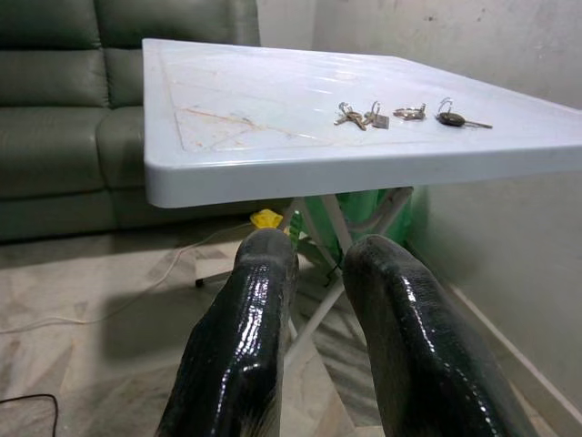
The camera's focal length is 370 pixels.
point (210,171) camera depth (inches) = 13.3
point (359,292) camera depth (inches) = 3.6
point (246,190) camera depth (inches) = 14.2
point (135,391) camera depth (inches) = 35.7
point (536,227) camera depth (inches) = 36.6
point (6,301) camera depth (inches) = 42.5
